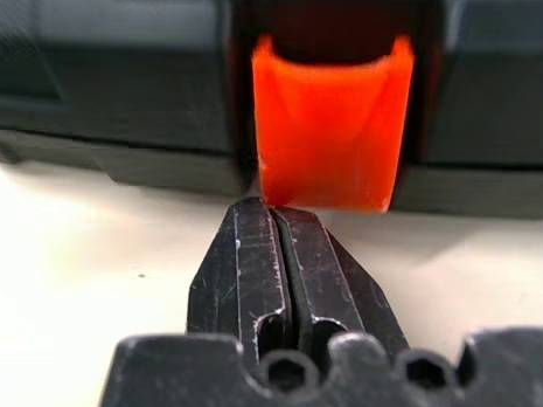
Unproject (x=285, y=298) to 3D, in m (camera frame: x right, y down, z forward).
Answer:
(0.002, 0.013, 0.064)

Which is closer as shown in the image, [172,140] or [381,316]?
[381,316]

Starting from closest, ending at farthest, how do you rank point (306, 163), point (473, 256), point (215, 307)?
point (215, 307) < point (306, 163) < point (473, 256)

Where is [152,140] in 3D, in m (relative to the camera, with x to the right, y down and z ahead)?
(-0.025, -0.013, 0.097)

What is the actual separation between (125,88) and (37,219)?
0.056m

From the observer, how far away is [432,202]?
0.109m

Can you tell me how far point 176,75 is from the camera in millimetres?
82

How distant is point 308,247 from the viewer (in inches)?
2.95

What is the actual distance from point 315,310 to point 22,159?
10.7 cm

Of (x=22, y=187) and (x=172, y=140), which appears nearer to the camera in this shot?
(x=172, y=140)

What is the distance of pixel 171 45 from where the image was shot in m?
0.078

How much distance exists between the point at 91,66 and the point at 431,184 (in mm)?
72

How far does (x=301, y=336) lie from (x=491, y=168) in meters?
0.054

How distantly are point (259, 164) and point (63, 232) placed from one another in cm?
6.1

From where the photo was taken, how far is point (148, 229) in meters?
0.116

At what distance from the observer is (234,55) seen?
0.079m

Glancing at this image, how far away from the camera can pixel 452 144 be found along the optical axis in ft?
0.285

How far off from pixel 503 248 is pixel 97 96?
0.096 m

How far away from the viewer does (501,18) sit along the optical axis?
0.073 m

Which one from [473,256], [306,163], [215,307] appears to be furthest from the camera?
[473,256]

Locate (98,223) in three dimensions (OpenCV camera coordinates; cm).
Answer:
(-4.5, 0.5, 11.8)

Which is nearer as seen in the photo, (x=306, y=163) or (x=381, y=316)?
(x=381, y=316)

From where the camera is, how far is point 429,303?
104mm
